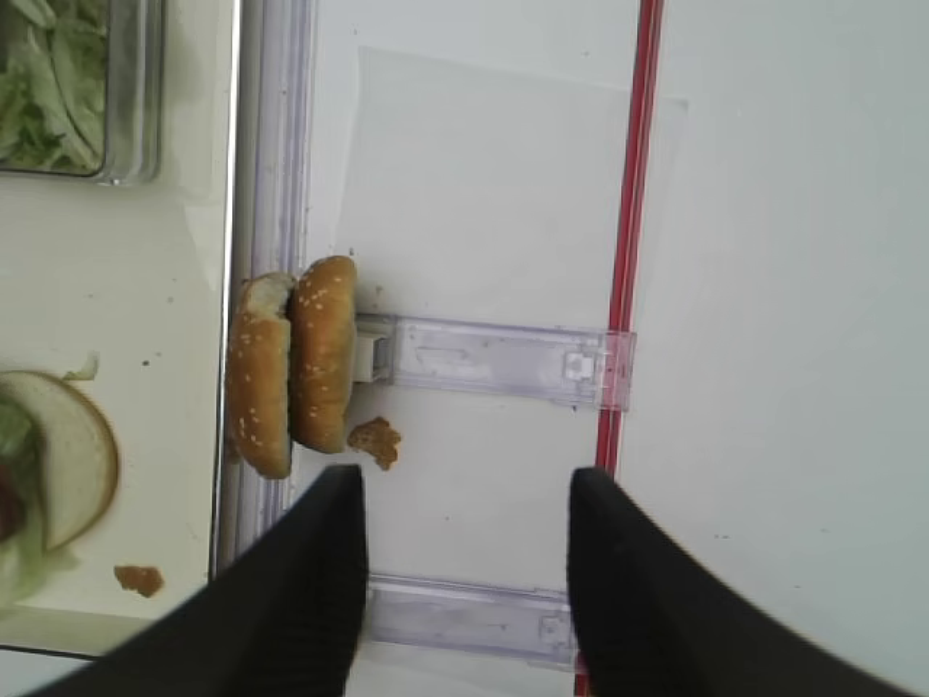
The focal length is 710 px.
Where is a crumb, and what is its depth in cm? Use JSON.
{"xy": [375, 439], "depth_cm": 35.2}
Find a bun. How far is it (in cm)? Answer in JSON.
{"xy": [324, 296], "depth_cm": 27.4}
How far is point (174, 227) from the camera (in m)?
0.349
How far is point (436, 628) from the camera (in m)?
0.359
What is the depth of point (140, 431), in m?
0.358
